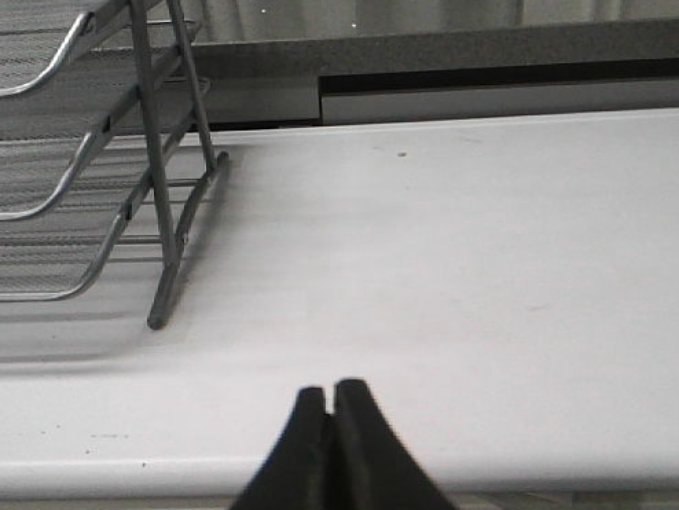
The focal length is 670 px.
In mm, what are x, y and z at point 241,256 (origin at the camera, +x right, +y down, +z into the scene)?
(-75, 1, 515)

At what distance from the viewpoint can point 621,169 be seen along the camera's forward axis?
2.013 ft

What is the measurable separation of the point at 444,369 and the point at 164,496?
6.56 inches

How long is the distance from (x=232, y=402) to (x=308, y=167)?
0.327 metres

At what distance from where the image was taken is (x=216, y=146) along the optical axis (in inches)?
27.95

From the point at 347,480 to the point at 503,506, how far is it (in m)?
0.277

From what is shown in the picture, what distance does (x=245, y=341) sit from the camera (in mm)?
424

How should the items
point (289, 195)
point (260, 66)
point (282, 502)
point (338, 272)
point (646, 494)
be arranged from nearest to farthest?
point (282, 502), point (646, 494), point (338, 272), point (289, 195), point (260, 66)

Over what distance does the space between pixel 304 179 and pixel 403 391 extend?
301 mm

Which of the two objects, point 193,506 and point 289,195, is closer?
point 193,506

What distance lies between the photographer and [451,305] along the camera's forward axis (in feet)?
1.458

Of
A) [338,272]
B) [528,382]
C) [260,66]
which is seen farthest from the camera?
[260,66]

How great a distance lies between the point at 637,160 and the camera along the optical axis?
630 mm

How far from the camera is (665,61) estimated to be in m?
0.691

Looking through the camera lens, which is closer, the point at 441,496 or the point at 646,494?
the point at 441,496

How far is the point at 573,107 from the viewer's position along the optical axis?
0.721 metres

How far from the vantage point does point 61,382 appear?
1.305 feet

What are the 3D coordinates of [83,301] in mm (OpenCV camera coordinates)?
(-179, 33, 470)

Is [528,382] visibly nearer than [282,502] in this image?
No

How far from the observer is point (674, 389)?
1.207 feet

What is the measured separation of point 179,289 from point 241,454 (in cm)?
16.8

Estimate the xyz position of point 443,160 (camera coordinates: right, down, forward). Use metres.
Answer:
(0.101, -0.092, 0.653)

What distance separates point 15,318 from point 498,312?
1.056 feet
